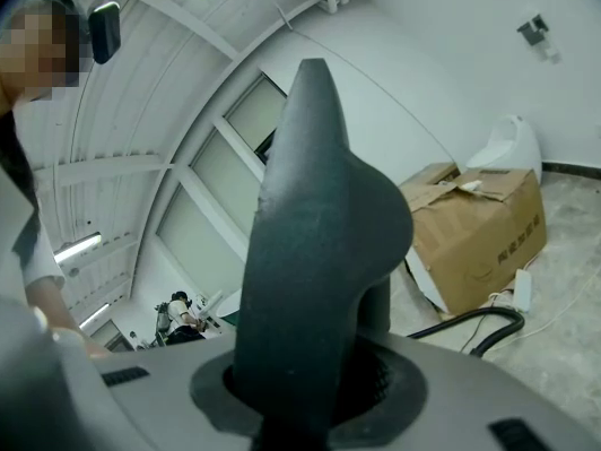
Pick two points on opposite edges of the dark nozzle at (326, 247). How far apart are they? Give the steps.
Physical size ≈ 5.5 cm
Edge pixels: (252, 231), (397, 264)
Size in pixels = √((397 − 252)² + (264 − 231)²) = 149 px
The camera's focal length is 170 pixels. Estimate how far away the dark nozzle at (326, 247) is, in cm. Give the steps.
Distance = focal length × physical size ÷ size in pixels = 170 × 5.5 ÷ 149 = 6.3 cm
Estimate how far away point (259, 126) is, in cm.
181.6
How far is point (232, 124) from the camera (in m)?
1.85
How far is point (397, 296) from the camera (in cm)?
116.3
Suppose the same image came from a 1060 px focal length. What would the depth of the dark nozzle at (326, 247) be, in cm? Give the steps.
Distance = focal length × physical size ÷ size in pixels = 1060 × 5.5 ÷ 149 = 39.1 cm
